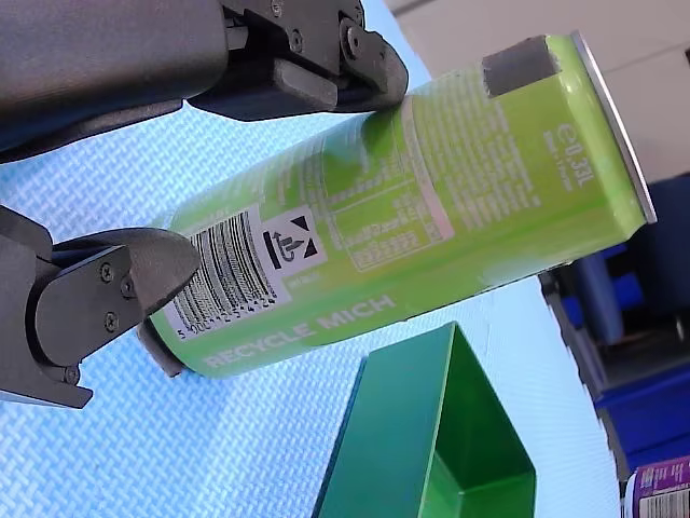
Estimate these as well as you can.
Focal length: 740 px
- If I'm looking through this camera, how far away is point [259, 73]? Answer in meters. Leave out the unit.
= 0.124
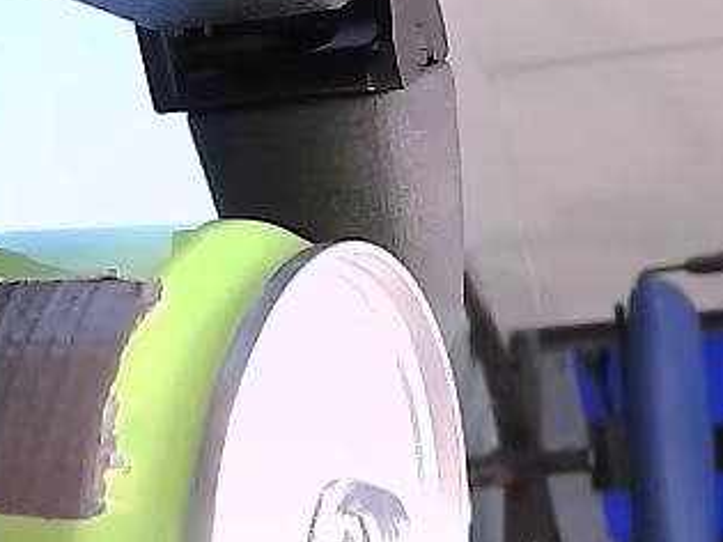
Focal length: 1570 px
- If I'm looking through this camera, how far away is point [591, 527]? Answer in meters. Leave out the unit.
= 2.696
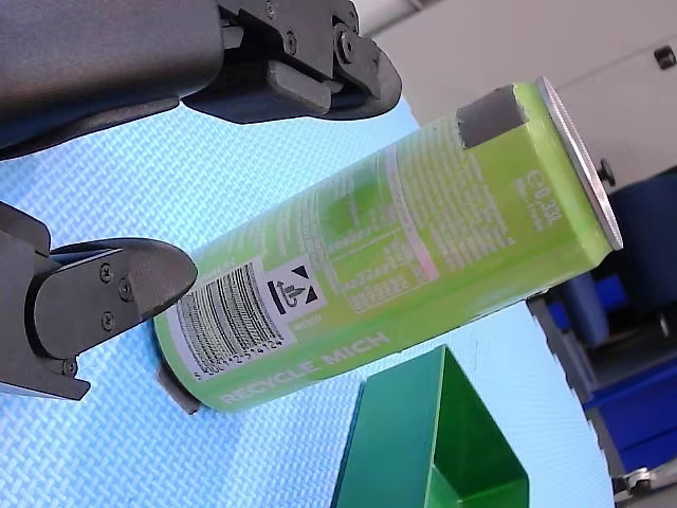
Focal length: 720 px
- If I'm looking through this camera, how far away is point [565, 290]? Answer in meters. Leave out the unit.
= 1.969
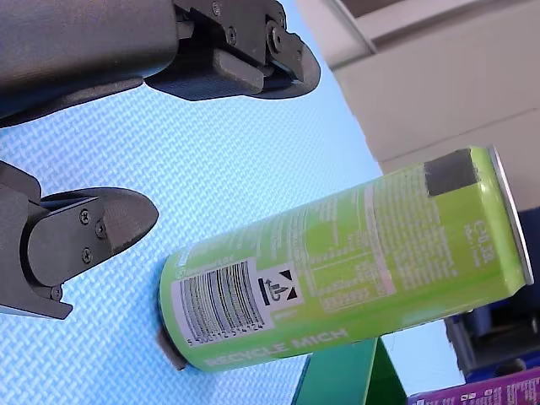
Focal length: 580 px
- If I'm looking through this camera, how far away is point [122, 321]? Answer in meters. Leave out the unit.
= 0.211
